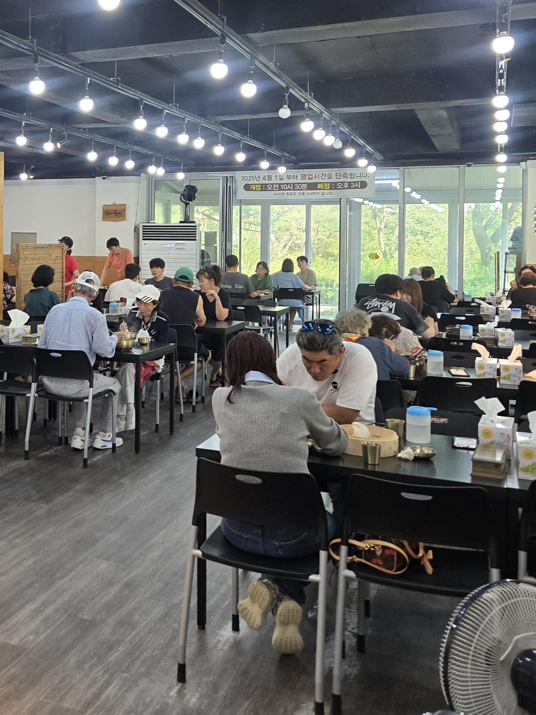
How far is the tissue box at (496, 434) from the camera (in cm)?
266.0
